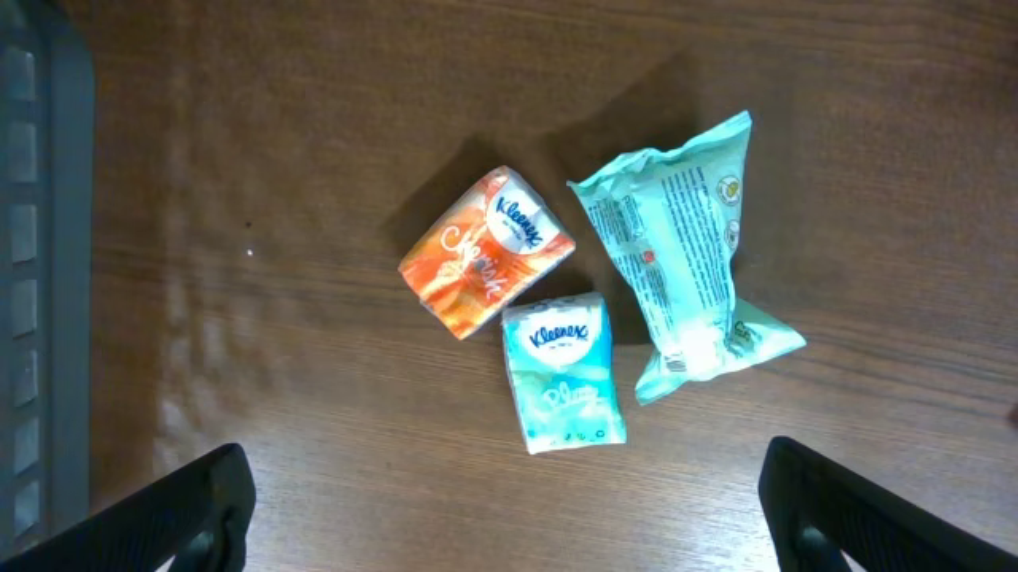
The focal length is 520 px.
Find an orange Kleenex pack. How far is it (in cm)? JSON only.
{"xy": [497, 240], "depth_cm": 25.1}
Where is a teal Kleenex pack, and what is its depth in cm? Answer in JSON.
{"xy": [557, 331], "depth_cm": 25.1}
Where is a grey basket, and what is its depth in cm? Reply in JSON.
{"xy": [48, 85], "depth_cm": 25.5}
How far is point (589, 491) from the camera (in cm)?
29.8
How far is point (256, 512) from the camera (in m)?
0.319
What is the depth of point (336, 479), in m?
0.310
